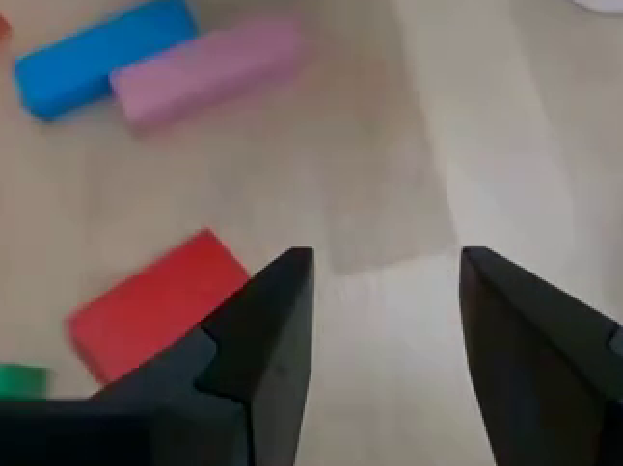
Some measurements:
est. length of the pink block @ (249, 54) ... 7.6 centimetres.
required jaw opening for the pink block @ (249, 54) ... 2.6 centimetres.
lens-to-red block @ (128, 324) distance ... 21.1 centimetres.
